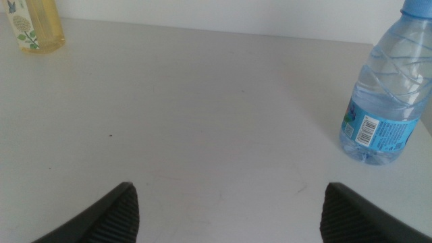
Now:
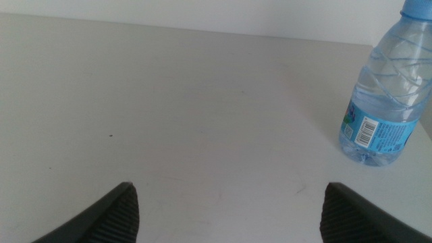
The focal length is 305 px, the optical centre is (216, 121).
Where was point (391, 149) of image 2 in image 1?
[392, 148]
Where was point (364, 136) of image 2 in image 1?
[365, 134]
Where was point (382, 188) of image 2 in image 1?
[383, 187]
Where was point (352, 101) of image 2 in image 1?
[352, 100]
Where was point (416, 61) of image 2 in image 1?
[417, 60]
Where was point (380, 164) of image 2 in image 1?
[381, 163]
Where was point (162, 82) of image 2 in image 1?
[162, 82]
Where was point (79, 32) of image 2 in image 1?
[79, 31]
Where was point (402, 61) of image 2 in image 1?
[403, 59]
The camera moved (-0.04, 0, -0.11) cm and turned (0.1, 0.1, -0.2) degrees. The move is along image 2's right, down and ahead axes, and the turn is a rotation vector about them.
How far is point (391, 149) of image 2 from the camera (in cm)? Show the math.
In image 1: (392, 148)
Lens distortion: small
With the camera's turn undone = (392, 148) rotated by (-0.1, -0.1, 0.2) degrees = (391, 149)
Shift in x = 391 - 391 = 0 px, too small to triangulate
Depth by eye ≈ 31.0 cm
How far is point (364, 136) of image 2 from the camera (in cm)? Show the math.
In image 1: (365, 134)
Lens distortion: small
With the camera's turn undone = (365, 134) rotated by (-0.1, -0.1, 0.2) degrees = (364, 135)
Shift in y = 135 - 136 = -1 px, too small to triangulate
Depth by eye ≈ 30.7 cm
